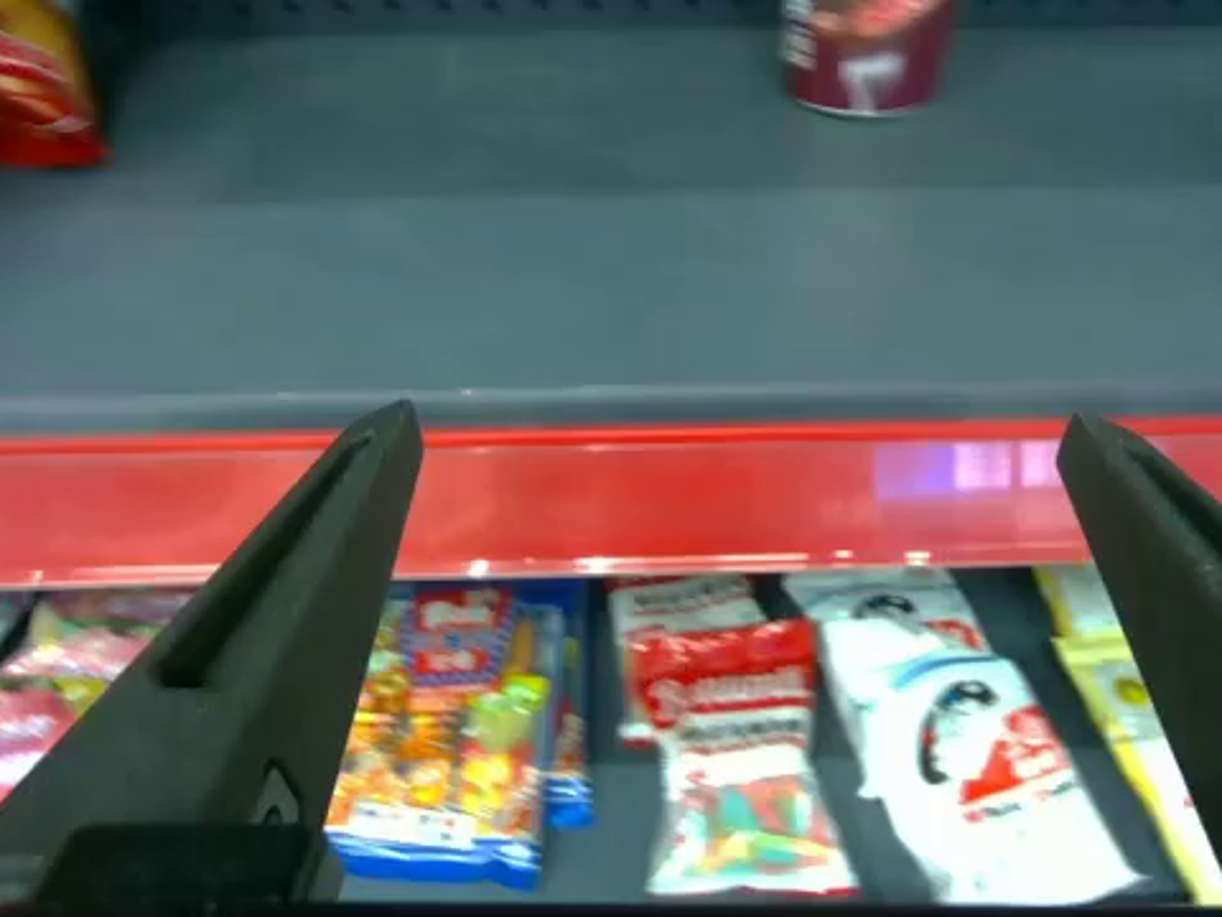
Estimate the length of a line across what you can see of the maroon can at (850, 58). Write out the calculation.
Physical size ≈ 6.2 cm
Opposite edges: (780, 58), (943, 58)
Apparent size = 943 - 780 = 163 px
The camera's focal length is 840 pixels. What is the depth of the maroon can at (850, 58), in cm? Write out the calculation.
Distance = focal length · physical size / apparent size = 840 · 6.2 / 163 = 32.0 cm
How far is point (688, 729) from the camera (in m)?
0.516
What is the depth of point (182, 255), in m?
0.254
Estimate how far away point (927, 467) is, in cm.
20.3
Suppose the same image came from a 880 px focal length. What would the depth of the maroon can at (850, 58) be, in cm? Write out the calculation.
Distance = focal length · physical size / apparent size = 880 · 6.2 / 163 = 33.5 cm
